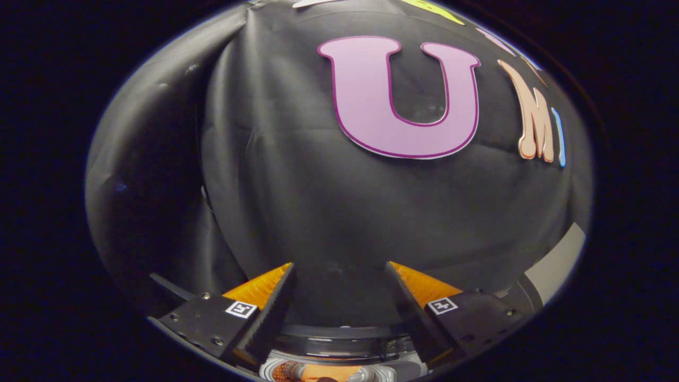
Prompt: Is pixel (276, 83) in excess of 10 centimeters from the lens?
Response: Yes.

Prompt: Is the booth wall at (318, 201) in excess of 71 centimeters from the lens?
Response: No.

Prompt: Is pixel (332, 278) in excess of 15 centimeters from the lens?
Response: Yes.

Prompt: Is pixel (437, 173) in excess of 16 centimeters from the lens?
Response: Yes.

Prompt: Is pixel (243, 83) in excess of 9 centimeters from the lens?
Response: Yes.

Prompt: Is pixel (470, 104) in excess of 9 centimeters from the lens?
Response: Yes.

